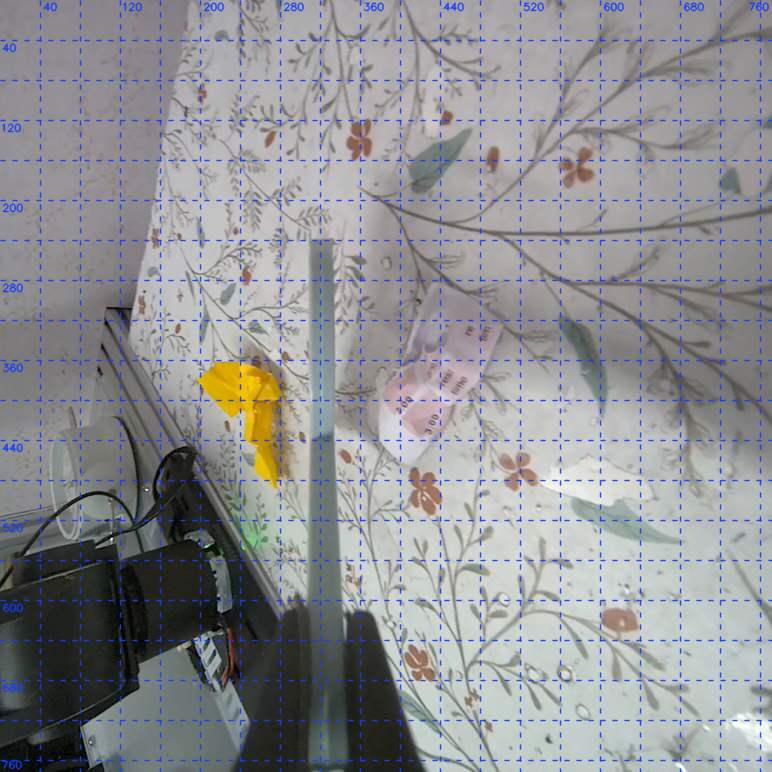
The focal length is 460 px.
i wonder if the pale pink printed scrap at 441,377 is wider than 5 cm no
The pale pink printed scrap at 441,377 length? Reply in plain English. Estimated 7.3 cm.
